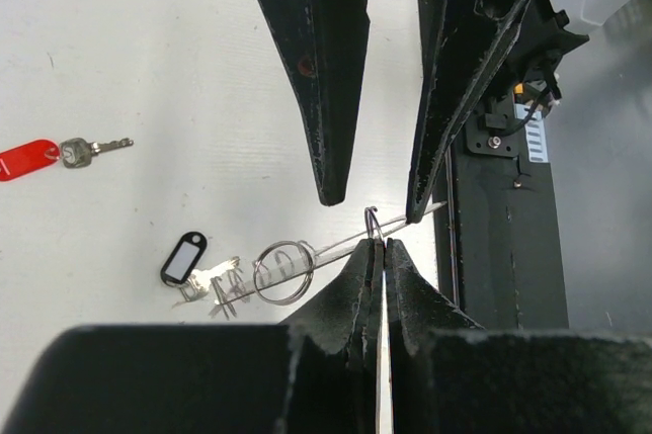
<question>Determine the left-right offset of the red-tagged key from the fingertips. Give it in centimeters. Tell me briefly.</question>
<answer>Just about 28.0 centimetres to the left.</answer>
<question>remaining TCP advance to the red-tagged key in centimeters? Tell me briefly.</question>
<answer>Around 16.0 centimetres to go.</answer>
